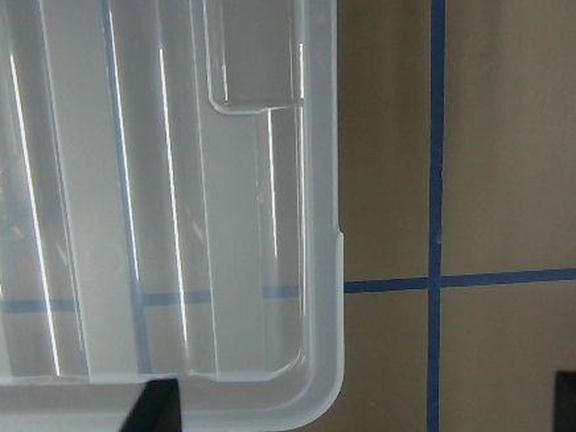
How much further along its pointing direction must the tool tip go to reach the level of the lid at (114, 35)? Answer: Around 28.7 cm
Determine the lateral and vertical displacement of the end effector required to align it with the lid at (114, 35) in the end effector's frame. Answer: 15.7 cm to the left and 12.0 cm up
